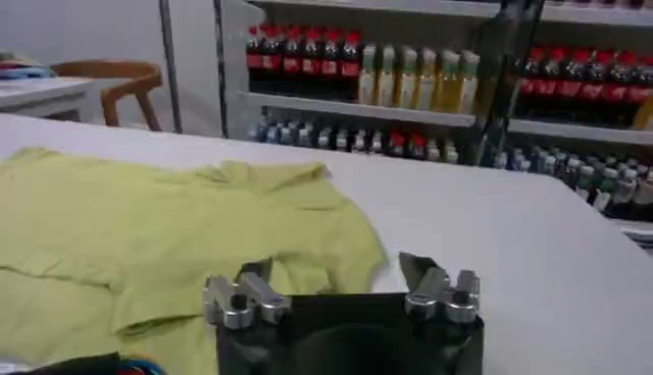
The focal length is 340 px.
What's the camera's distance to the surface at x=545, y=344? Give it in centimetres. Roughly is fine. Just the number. 25
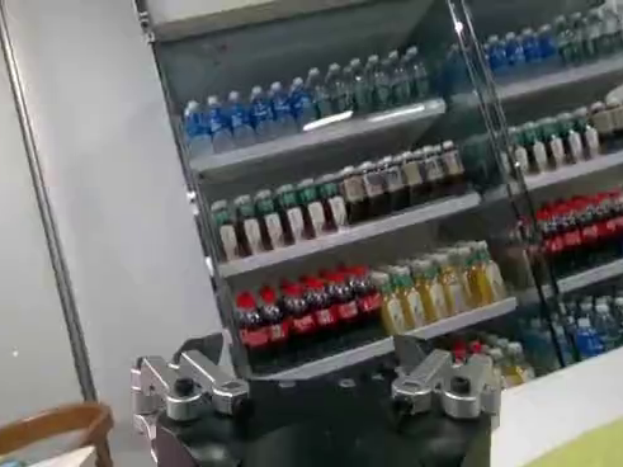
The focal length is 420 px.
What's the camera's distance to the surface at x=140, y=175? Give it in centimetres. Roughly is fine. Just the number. 177
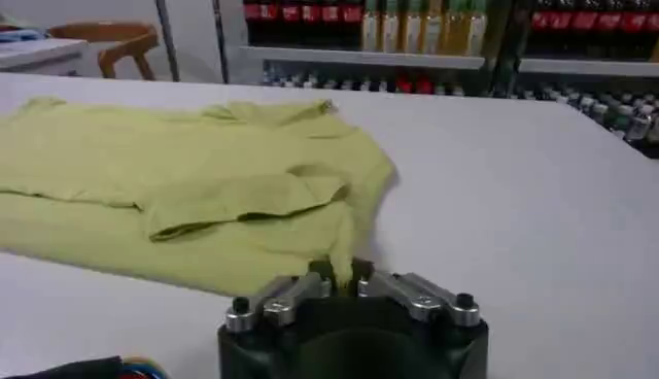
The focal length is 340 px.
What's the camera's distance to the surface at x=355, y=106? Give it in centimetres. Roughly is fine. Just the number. 52
